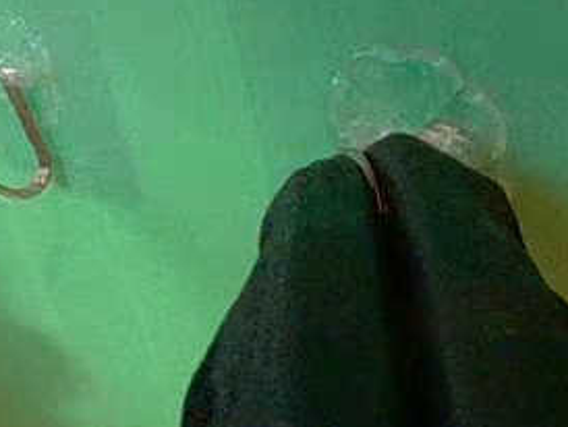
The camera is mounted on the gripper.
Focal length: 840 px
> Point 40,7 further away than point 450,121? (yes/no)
yes
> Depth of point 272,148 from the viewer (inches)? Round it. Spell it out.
five inches
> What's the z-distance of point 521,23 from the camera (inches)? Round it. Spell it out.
three inches
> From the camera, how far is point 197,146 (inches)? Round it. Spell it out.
five inches
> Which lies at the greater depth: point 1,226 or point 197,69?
point 1,226
